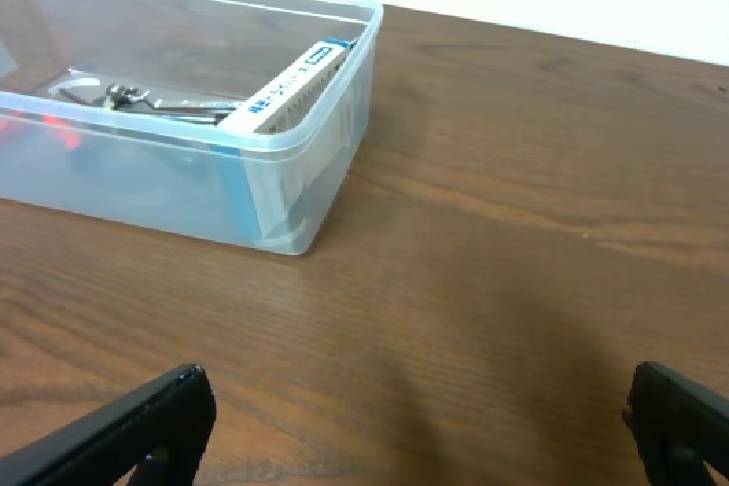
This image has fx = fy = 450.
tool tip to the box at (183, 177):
20.7 centimeters.
